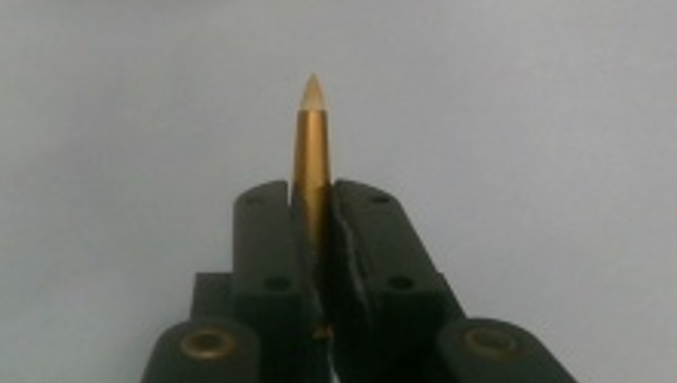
Along the optical axis, what's the offset from the surface at (96, 90) to the surface at (442, 29)? Give it in cm. Just the number.
3.4
I'd like to know the distance between the surface at (289, 353) and the surface at (148, 188). Give it in cm. Just the number.
8.1
Depth estimate for the surface at (274, 44), please. Give it in cm. Just the number.
16.2
